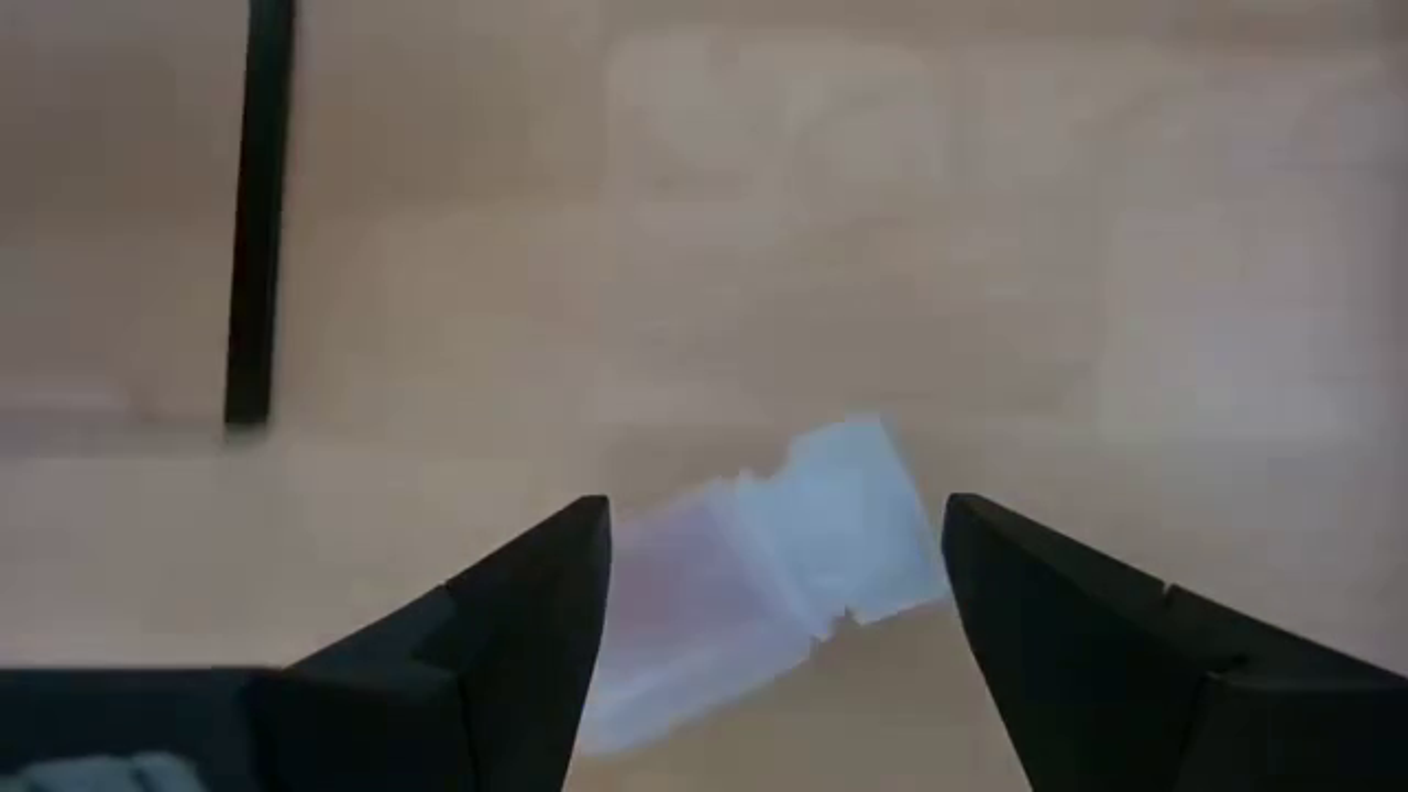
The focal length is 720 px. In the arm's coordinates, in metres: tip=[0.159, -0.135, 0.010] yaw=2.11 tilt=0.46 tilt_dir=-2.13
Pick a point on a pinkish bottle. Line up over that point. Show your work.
Pinkish bottle: pixel (757, 577)
Where the gripper would land: (792, 507)
Gap right in the picture ≈ -0.007 m
Gap up in the picture ≈ -0.013 m
Picture right, in the arm's axes = (cos(yaw), sin(yaw)) = (cos(2.11), sin(2.11)) = (-0.513, 0.858)
Picture up, in the arm's axes = (-sin(yaw), cos(yaw)) = (-0.858, -0.513)
Move = gap right × picture right + gap up × picture up = -0.007 × (-0.513, 0.858) + (-0.013) × (-0.858, -0.513) = (0.015, 0.001) m
Goal = tip + move = (0.159, -0.135) + (0.015, 0.001) = (0.174, -0.134) m
Length of the move = √(0.015² + 0.001²) = 0.015 m
Lined up before moving (within 0.02 m)? 0.015 < 0.02, so yes
